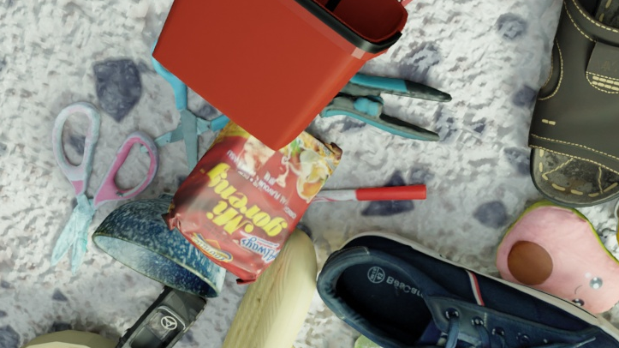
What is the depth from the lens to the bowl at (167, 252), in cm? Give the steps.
Edge pixels: (108, 214), (221, 290)
True size across the line of sight ≈ 11.3 cm
Size in the image = √((221 − 108)² + (290 − 214)²) = 136 px
Focal length ≈ 790 px
Depth = focal length × true size ÷ size in the image = 790 × 11.3 ÷ 136 = 65.6 cm
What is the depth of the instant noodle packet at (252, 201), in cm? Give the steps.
Edge pixels: (306, 131), (217, 264)
True size across the line of sight ≈ 12.4 cm
Size in the image = √((306 − 217)² + (264 − 131)²) = 160 px
Depth = focal length × true size ÷ size in the image = 790 × 12.4 ÷ 160 = 61.2 cm
